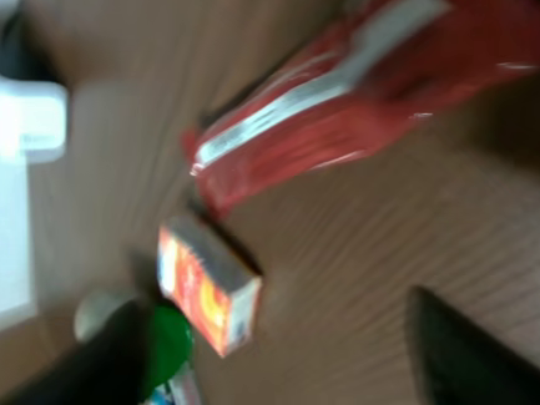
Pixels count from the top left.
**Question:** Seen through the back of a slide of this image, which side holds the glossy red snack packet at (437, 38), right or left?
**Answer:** left

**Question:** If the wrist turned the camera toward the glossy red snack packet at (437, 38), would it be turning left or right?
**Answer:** right

